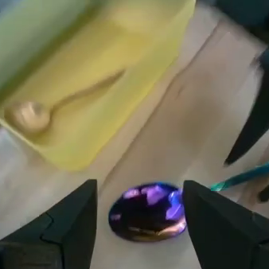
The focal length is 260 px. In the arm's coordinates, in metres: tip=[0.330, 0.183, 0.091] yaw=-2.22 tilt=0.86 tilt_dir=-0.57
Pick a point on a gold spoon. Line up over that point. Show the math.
Gold spoon: pixel (32, 115)
Spot straight below the gripper: (143, 227)
Offset right in the picture ≈ -0.092 m
Offset up in the picture ≈ 0.095 m
Picture right, in the arm's axes = (cos(yaw), sin(yaw)) = (cos(-2.22), sin(-2.22)) = (-0.605, -0.797)
Picture up, in the arm's axes = (-sin(yaw), cos(yaw)) = (0.797, -0.605)
Move = offset right * picture right + offset up * picture up = -0.092 * (-0.605, -0.797) + 0.095 * (0.797, -0.605) = (0.131, 0.016) m
New position = tip + move = (0.330, 0.183) + (0.131, 0.016) = (0.461, 0.199) m
Distance to move = sqrt(0.131^2 + 0.016^2) = 0.132 m
Lined up to begin with (within 0.02 m)? 0.132 >= 0.02, so no
